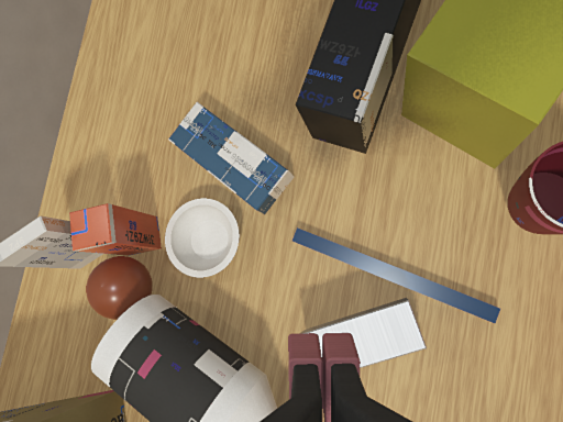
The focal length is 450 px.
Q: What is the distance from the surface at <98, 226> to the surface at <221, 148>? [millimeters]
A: 93
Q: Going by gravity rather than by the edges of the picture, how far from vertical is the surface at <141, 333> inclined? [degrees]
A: 58
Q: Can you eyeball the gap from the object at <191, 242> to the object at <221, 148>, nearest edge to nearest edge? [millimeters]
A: 11
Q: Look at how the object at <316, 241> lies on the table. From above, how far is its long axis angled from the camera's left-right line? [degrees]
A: 23
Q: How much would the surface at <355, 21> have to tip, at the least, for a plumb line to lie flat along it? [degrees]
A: 90
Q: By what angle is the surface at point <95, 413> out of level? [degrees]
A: 90
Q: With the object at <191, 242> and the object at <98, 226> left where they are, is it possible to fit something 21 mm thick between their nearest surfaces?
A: no
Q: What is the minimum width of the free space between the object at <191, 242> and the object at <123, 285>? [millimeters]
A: 18
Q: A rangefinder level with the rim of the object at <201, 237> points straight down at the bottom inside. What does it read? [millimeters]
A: 15
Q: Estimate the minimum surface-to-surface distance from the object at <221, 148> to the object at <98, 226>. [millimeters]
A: 51
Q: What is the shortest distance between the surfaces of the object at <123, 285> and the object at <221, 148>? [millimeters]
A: 78
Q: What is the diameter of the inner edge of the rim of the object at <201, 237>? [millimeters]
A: 45
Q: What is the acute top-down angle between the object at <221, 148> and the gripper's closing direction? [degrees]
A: 40
